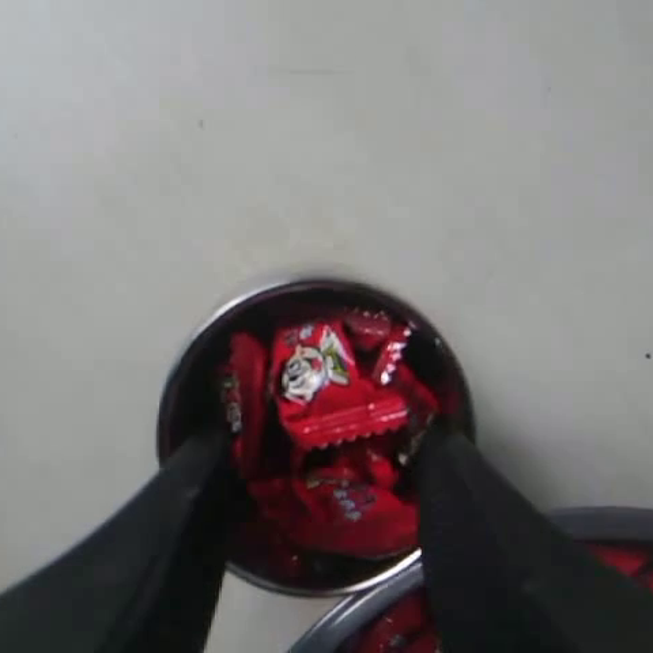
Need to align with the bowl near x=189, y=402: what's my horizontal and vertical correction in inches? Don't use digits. left by one inch; up by zero inches
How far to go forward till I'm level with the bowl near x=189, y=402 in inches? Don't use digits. one inch
